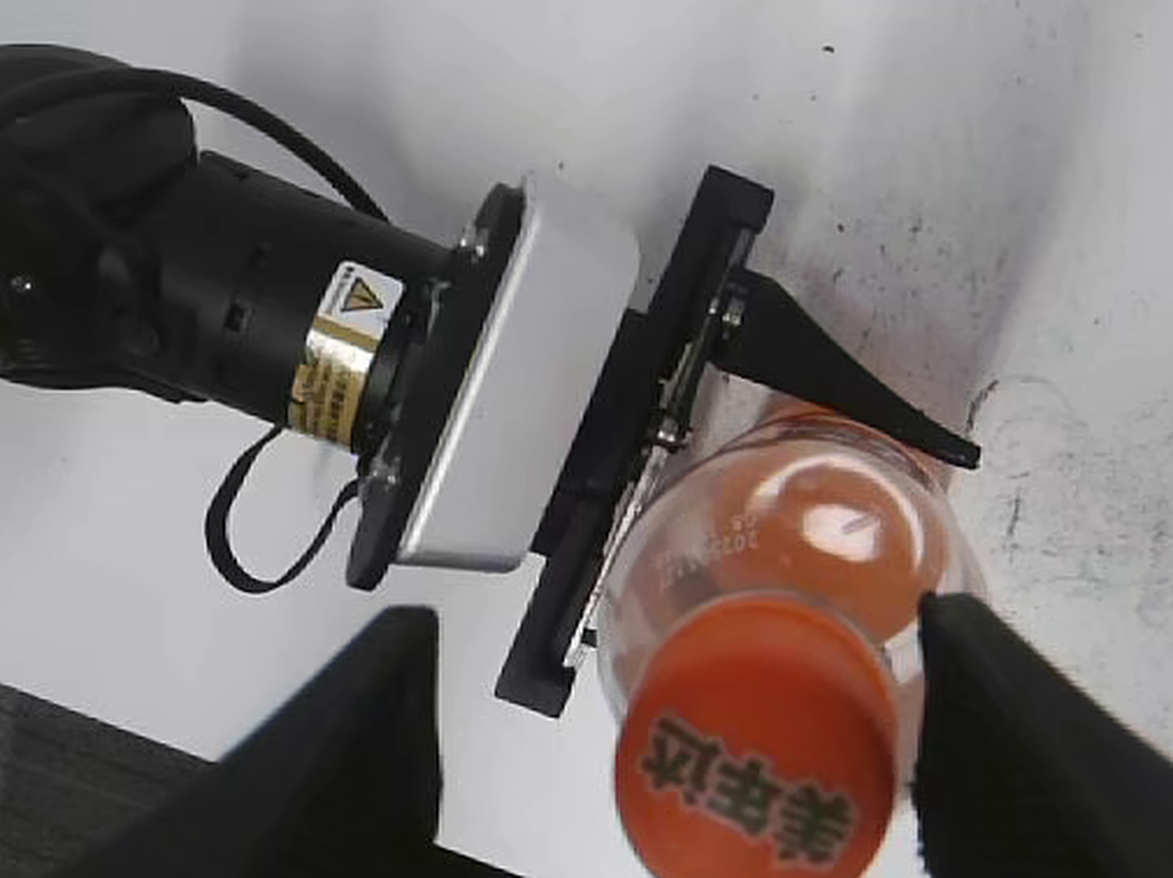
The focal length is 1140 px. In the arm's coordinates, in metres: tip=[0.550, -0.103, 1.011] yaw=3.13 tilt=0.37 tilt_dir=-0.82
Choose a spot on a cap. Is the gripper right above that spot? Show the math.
Cap: pixel (760, 756)
Spot straight below the gripper: (679, 689)
Gap right in the picture ≈ 0.010 m
Gap up in the picture ≈ -0.002 m
Picture right, in the arm's axes = (cos(yaw), sin(yaw)) = (cos(3.13), sin(3.13)) = (-1.000, 0.012)
Picture up, in the arm's axes = (-sin(yaw), cos(yaw)) = (-0.012, -1.000)
Move = gap right × picture right + gap up × picture up = 0.010 × (-1.000, 0.012) + (-0.002) × (-0.012, -1.000) = (-0.010, 0.002) m
Goal = tip + move = (0.550, -0.103) + (-0.010, 0.002) = (0.540, -0.101) m
Length of the move = √((-0.010)² + 0.002²) = 0.010 m
Lined up (within 0.02 m)? 0.010 < 0.02, so yes
